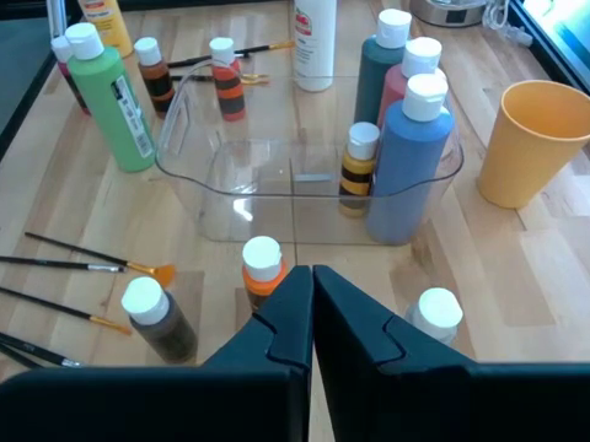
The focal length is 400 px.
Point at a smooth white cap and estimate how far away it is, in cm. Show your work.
Location: (144, 300)
Edge pixels: (129, 284), (162, 317)
Size in pixels = √((162 - 129)² + (317 - 284)²) = 47 px
Physical size ≈ 3.1 cm
Distance = focal length · physical size / size in pixels = 400 · 3.1 / 47 = 26.4 cm
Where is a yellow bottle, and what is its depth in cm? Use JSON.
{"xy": [114, 31], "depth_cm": 59.7}
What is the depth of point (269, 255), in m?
0.277
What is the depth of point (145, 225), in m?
0.424
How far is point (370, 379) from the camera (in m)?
0.063
